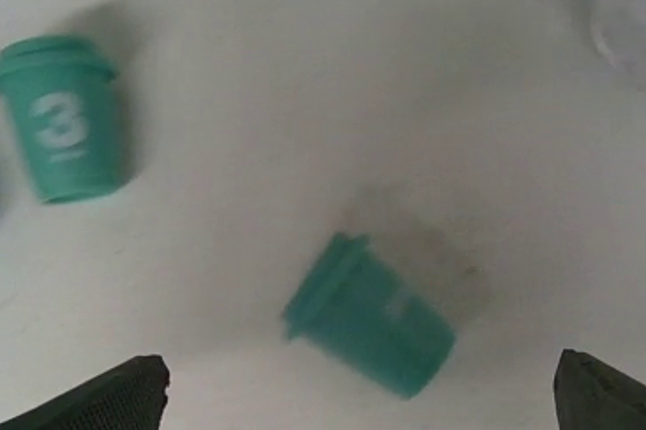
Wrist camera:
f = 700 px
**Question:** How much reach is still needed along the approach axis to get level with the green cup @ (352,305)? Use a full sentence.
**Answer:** The approach-axis offset between the TCP and the green cup @ (352,305) is 3.1 cm.

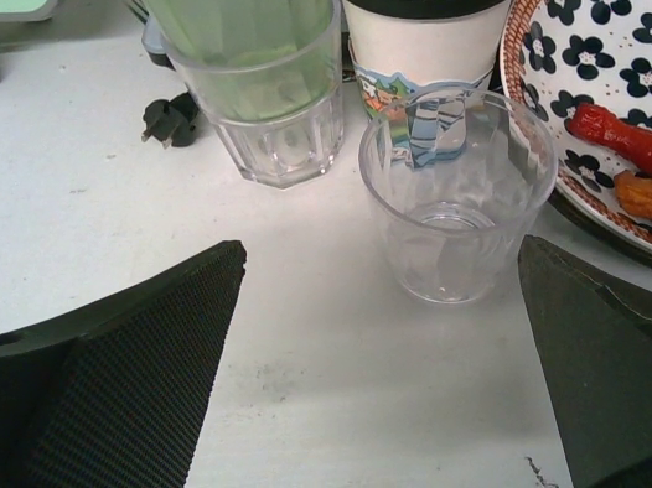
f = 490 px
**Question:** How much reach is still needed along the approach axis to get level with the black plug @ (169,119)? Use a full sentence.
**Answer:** The approach-axis offset between the TCP and the black plug @ (169,119) is 13.3 cm.

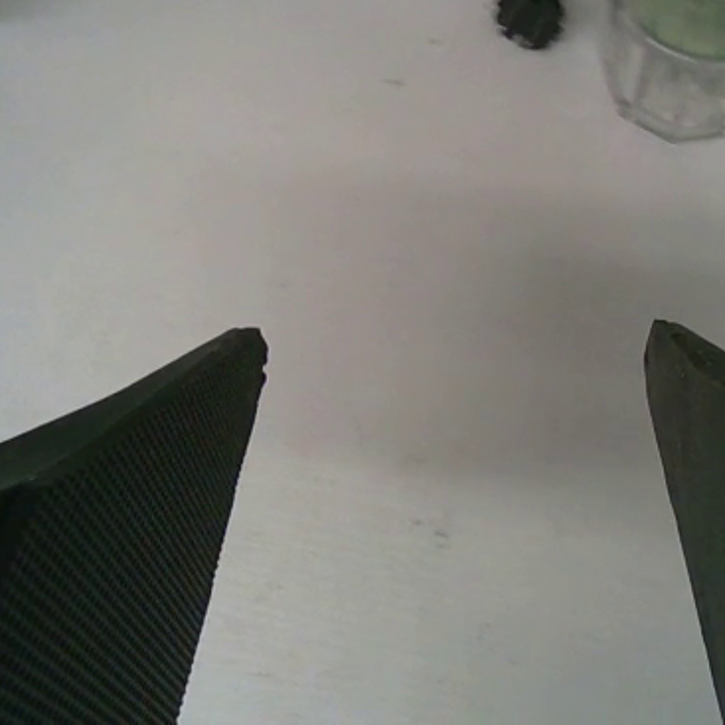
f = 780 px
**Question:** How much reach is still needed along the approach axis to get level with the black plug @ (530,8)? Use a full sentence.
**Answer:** The approach-axis offset between the TCP and the black plug @ (530,8) is 20.7 cm.

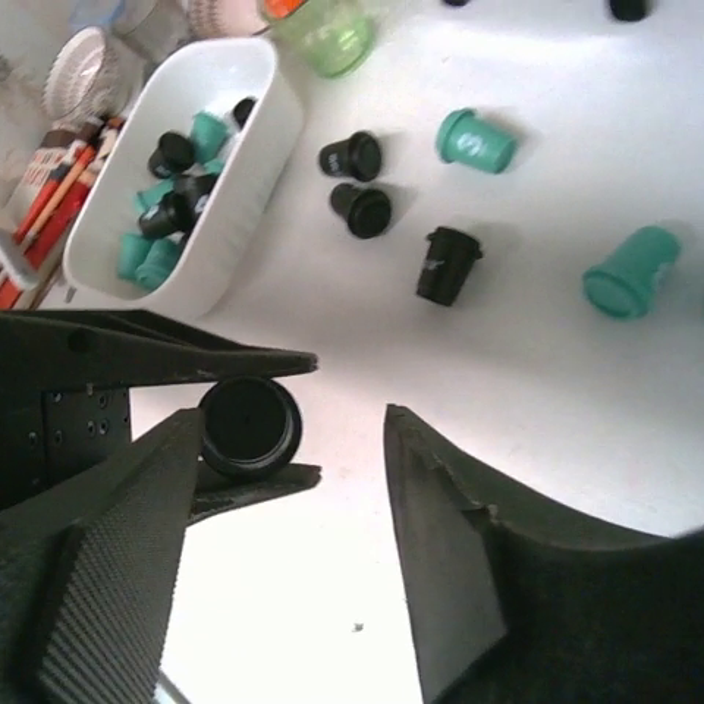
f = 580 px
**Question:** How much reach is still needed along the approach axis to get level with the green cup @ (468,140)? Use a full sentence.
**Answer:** The approach-axis offset between the TCP and the green cup @ (468,140) is 25.7 cm.

